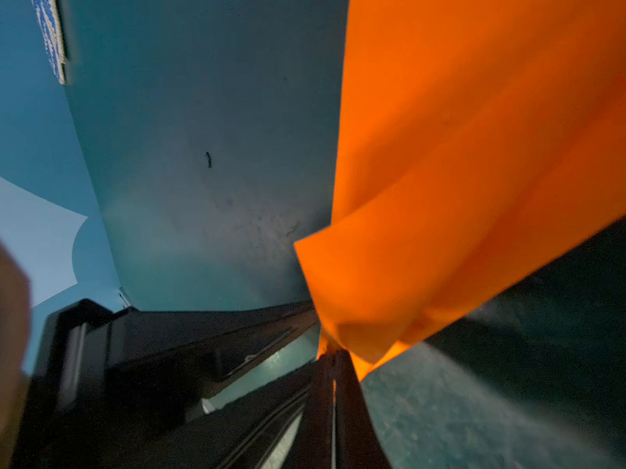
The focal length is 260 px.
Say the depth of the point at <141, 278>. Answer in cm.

Approx. 42.6 centimetres

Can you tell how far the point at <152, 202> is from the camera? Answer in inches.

Approx. 11.0 inches

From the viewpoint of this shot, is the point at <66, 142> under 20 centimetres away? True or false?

False

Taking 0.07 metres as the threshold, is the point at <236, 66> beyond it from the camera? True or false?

True

